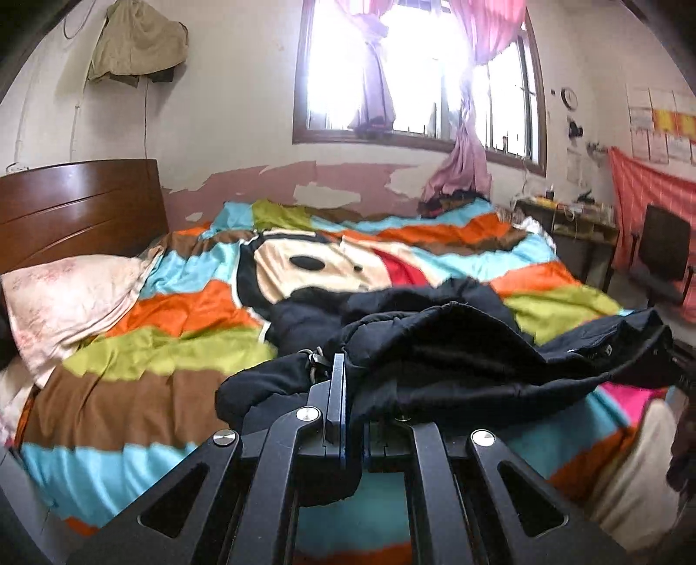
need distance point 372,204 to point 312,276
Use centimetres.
89.3
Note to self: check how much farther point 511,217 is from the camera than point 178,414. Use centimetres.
103.9
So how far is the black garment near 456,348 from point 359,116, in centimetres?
149.0
